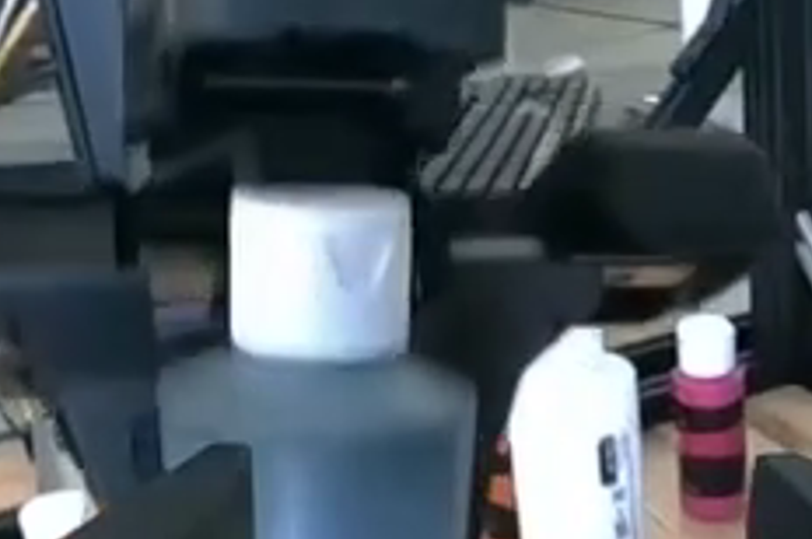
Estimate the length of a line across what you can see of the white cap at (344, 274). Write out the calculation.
Real span ≈ 2.6 cm
Opposite edges: (232, 274), (407, 274)
Span in pixels = 407 - 232 = 175 px
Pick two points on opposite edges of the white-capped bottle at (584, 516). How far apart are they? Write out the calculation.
Real span ≈ 4.7 cm
Opposite edges: (518, 521), (644, 512)
Span in pixels = √((644 - 518)² + (521 - 512)²) = 126 px
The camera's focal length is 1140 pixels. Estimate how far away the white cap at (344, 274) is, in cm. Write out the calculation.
Depth = focal length × real span / span in pixels = 1140 × 2.6 / 175 = 16.9 cm
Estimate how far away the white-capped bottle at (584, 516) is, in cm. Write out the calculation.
Depth = focal length × real span / span in pixels = 1140 × 4.7 / 126 = 42.5 cm
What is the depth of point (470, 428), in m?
0.166
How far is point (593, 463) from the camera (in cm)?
41.2
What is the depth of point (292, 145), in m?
0.189
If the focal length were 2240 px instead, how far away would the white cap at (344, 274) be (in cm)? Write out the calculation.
Depth = focal length × real span / span in pixels = 2240 × 2.6 / 175 = 33.3 cm
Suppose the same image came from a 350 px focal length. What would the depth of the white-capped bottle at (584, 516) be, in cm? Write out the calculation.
Depth = focal length × real span / span in pixels = 350 × 4.7 / 126 = 13.1 cm
